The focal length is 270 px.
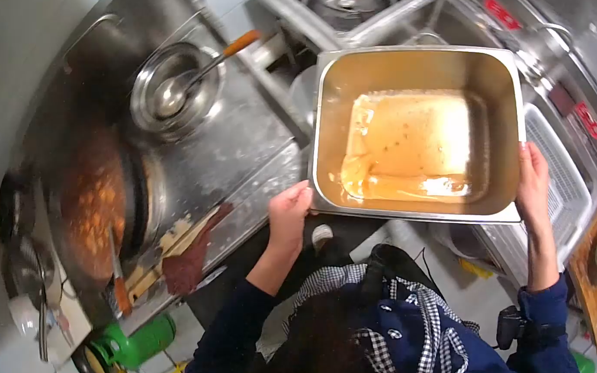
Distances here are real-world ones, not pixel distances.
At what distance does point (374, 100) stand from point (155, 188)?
0.69 meters

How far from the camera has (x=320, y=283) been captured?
47.6cm

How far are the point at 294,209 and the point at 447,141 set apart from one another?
31.7cm

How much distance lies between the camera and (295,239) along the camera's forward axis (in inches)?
14.45

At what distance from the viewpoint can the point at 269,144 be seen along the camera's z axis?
0.71 meters

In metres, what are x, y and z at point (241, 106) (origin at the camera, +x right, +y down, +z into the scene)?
(-0.171, -0.232, 0.743)

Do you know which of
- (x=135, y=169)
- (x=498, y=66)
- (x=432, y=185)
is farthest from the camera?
(x=135, y=169)

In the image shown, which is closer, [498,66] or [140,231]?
[498,66]

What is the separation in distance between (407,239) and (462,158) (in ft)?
3.10

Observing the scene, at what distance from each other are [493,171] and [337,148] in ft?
1.00

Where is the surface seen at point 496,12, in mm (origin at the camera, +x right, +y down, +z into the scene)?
(627, -566, 539)

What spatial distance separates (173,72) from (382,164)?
710mm

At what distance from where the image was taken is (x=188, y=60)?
719 millimetres

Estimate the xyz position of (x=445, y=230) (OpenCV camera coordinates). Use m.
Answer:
(0.615, 0.197, 0.994)

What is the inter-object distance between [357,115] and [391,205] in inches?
7.56

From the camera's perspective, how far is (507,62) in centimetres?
26.6

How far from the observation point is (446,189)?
434 millimetres

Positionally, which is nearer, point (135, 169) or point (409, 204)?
point (409, 204)

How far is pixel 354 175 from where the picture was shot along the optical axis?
19.01 inches

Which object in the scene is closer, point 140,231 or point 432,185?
point 432,185

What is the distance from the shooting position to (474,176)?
411 millimetres

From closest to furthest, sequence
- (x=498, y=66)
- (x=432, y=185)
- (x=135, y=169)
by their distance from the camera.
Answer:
1. (x=498, y=66)
2. (x=432, y=185)
3. (x=135, y=169)

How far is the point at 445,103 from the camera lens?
43.8cm
